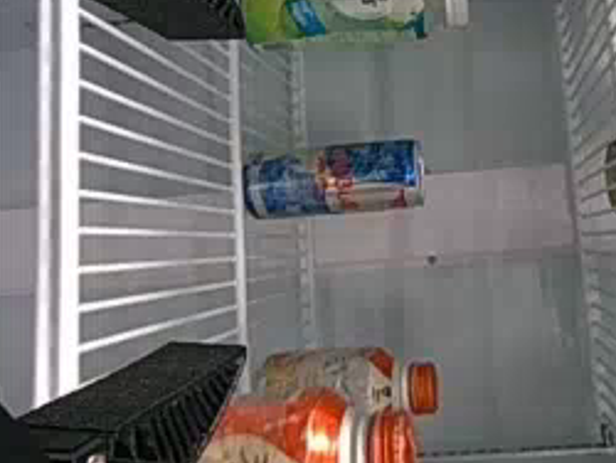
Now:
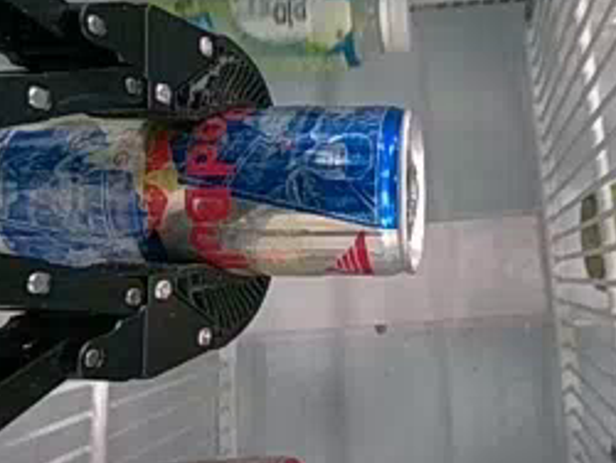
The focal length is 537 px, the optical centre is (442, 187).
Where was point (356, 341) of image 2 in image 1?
[412, 270]
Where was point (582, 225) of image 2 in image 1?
[607, 166]
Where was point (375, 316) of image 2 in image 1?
[428, 250]
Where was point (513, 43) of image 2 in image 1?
[546, 16]
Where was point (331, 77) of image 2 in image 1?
[387, 46]
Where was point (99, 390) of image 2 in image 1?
[241, 289]
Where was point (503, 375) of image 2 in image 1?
[536, 296]
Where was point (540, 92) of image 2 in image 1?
[569, 58]
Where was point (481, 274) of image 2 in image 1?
[518, 213]
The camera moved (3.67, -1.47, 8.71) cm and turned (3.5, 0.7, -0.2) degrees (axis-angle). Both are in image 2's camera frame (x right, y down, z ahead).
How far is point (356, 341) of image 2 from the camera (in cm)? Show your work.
In image 1: (412, 270)
Lens distortion: small
Without the rotation = (412, 270) rotated by (-3.5, -0.7, 0.2) degrees = (405, 304)
Shift in x = 405 − 356 = 49 px
Pixels from centre = 405 − 442 = -37 px
Depth = (focal length × move right − pixels from centre × move ahead) ÷ shift = (537 × 3.67 − (-37) × 8.71) ÷ 49 = (1970.79 − (-322.27)) ÷ 49 = 2293.06 ÷ 49 = 46.8 cm
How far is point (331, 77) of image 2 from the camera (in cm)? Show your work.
In image 1: (387, 46)
Lens distortion: small
Without the rotation = (387, 46) rotated by (-3.5, -0.7, 0.2) degrees = (382, 80)
Shift in x = 382 − 331 = 51 px
Pixels from centre = 382 − 442 = -60 px
Depth = (focal length × move right − pixels from centre × move ahead) ÷ shift = (537 × 3.67 − (-60) × 8.71) ÷ 51 = (1970.79 − (-522.6)) ÷ 51 = 2493.39 ÷ 51 = 48.9 cm
